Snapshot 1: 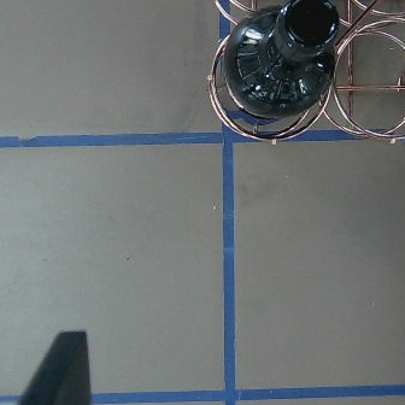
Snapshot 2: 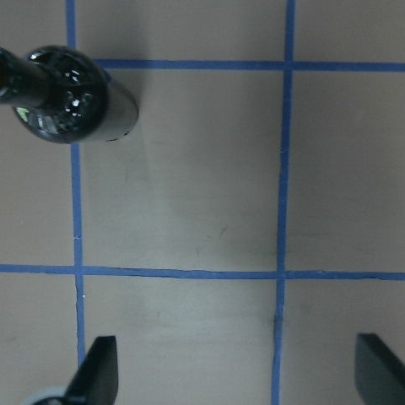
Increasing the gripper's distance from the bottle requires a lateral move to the right.
